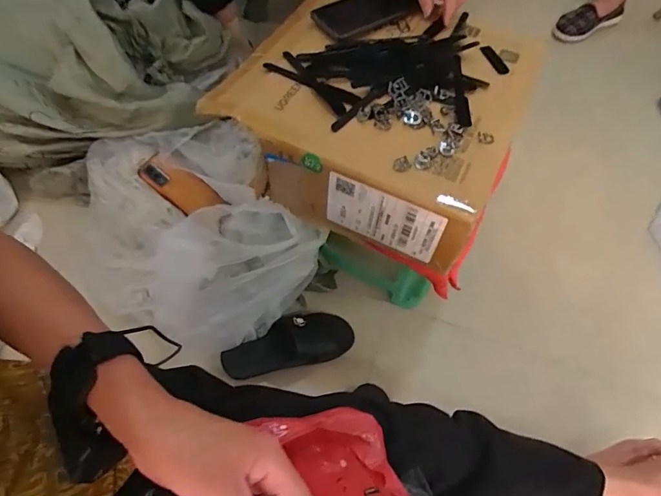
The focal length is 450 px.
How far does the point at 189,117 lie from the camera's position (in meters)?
0.80

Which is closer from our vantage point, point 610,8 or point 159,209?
point 159,209

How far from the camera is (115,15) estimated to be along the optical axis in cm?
82.9

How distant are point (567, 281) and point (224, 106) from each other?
0.66 m

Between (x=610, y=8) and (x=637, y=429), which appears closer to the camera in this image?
(x=637, y=429)

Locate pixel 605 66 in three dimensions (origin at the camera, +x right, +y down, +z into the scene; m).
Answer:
(0.714, -0.471, 1.172)

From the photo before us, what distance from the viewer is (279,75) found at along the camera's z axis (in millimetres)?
604

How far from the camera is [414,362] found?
807 mm

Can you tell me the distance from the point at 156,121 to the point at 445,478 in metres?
0.71

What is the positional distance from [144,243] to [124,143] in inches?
7.33

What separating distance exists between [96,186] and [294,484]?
703 millimetres

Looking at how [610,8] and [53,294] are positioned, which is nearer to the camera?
[53,294]

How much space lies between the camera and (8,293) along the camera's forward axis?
30.3 centimetres

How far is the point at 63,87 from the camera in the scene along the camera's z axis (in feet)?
2.52

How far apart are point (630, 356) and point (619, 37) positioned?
969 mm

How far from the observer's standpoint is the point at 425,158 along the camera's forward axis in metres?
0.54

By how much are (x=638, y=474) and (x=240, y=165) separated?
0.76 metres

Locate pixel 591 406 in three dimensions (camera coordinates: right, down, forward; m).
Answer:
(0.425, 0.258, 0.735)

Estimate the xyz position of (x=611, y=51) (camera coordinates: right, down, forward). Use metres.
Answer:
(0.761, -0.532, 1.222)

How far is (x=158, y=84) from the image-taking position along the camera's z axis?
85.2cm

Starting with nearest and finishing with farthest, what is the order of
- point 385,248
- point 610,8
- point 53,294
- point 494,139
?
point 53,294
point 494,139
point 385,248
point 610,8

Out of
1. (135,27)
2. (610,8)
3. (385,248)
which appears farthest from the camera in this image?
(610,8)

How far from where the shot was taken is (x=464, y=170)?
1.754 feet
